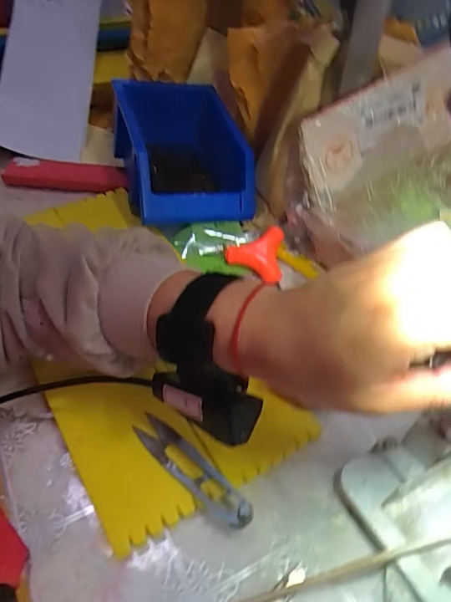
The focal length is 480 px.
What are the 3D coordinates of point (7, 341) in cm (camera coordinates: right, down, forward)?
(-15.4, 2.9, 33.9)

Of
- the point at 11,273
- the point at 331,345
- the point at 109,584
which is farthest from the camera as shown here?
the point at 11,273

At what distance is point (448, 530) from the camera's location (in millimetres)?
295

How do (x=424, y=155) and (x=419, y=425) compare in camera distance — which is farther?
(x=424, y=155)

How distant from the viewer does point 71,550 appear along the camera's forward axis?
0.989 feet

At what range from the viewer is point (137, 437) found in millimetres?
341

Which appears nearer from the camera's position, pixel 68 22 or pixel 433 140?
pixel 433 140

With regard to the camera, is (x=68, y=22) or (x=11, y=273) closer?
(x=11, y=273)

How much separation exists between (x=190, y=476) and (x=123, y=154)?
0.385 meters

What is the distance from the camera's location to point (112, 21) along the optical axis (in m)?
0.833

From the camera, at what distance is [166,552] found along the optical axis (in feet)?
0.982

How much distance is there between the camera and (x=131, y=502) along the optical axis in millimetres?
316

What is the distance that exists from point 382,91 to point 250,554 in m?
0.377

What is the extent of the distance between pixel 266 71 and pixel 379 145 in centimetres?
15.5

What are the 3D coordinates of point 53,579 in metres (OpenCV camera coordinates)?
(-0.105, 0.169, 0.291)

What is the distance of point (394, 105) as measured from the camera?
0.426 metres

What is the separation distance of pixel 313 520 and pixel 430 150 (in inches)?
13.66

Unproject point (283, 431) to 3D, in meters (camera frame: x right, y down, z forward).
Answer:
(0.041, 0.092, 0.340)

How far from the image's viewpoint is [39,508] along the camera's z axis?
317 millimetres

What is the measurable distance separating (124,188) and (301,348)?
1.322 ft

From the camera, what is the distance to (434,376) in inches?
8.67

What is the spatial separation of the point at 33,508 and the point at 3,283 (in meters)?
0.152

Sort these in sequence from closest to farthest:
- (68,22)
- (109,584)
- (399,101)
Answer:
(109,584) < (399,101) < (68,22)
